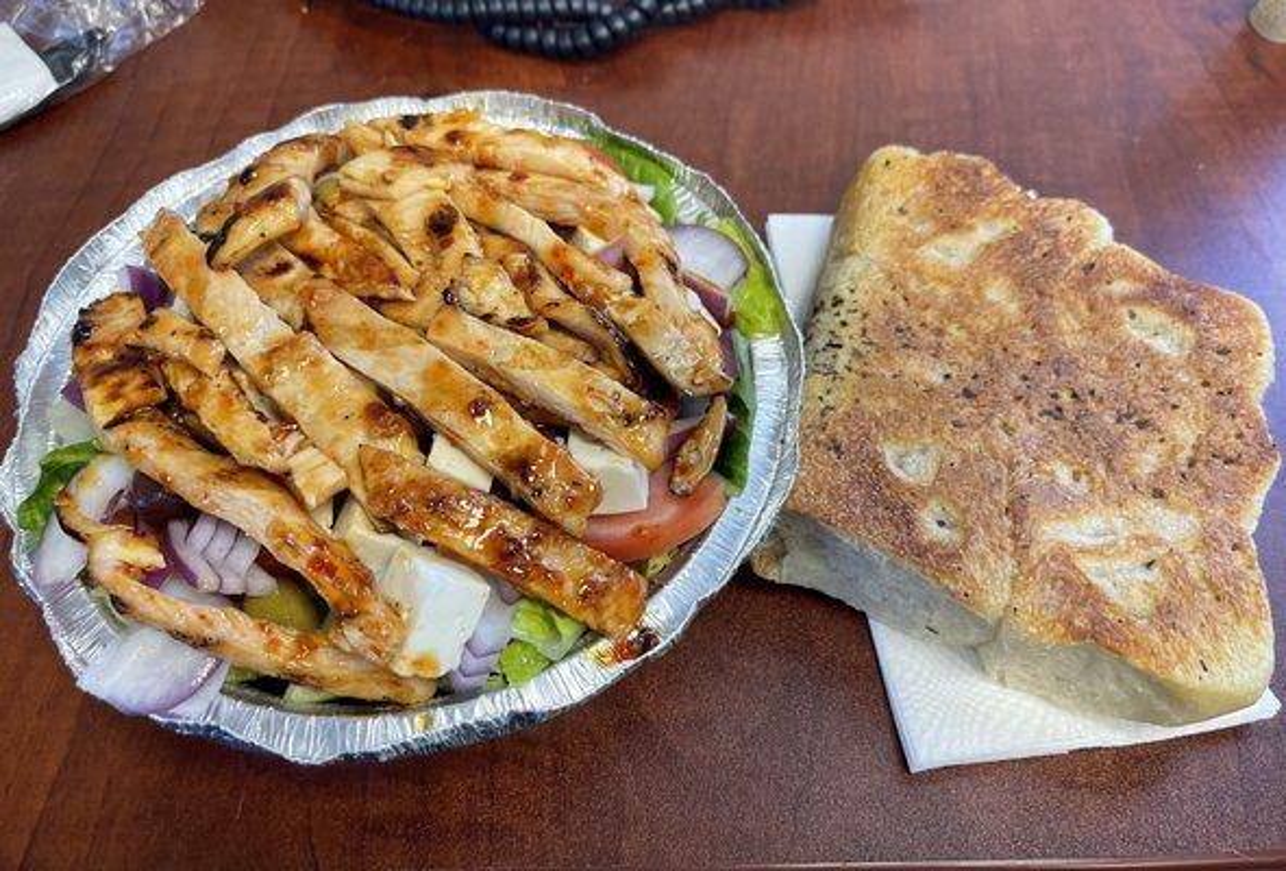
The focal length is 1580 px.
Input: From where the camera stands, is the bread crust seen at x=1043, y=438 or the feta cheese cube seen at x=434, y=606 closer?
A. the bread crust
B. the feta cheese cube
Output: B
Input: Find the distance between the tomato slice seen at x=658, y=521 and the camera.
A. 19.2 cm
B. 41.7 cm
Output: B
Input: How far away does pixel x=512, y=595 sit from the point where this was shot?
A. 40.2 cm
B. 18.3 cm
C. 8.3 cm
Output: A
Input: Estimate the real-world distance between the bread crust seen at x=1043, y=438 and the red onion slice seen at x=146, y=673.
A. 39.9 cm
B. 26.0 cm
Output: B
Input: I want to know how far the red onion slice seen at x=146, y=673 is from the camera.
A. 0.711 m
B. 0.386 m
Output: B
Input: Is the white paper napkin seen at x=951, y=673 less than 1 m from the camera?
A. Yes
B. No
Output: A
